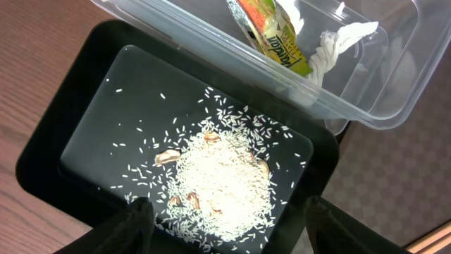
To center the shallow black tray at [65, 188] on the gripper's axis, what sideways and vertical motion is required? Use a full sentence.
It's 17.6 cm left and 9.5 cm down in the gripper's frame.
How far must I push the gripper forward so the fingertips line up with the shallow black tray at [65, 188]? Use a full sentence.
Along where the gripper points, the separation between its tips and the shallow black tray at [65, 188] is 12.1 cm.
